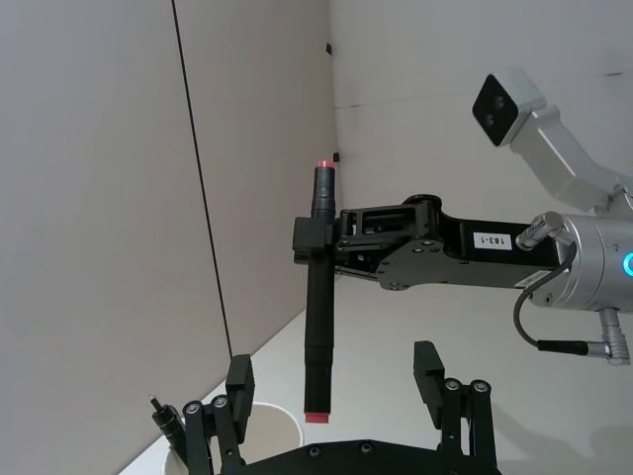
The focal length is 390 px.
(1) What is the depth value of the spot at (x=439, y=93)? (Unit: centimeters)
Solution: 67.9
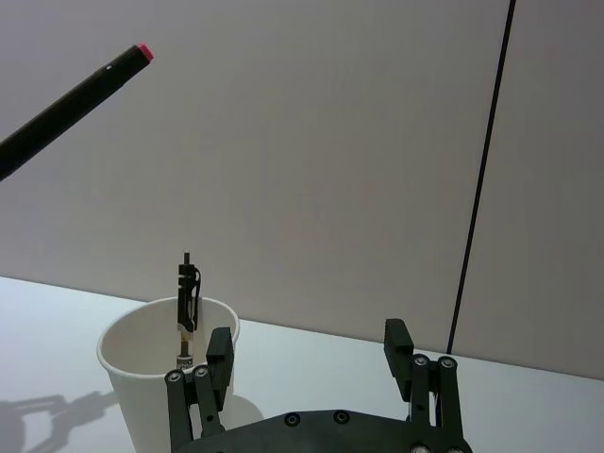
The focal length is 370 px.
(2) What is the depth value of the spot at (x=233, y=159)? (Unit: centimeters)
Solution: 38.5
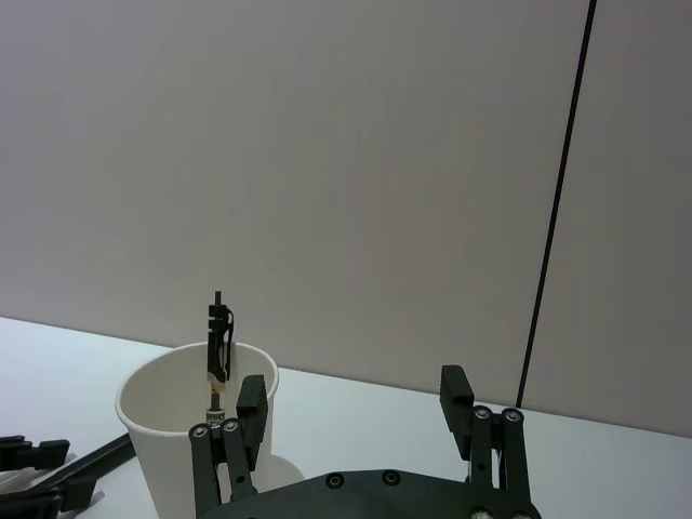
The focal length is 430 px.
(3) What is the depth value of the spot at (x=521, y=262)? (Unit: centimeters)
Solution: 34.5
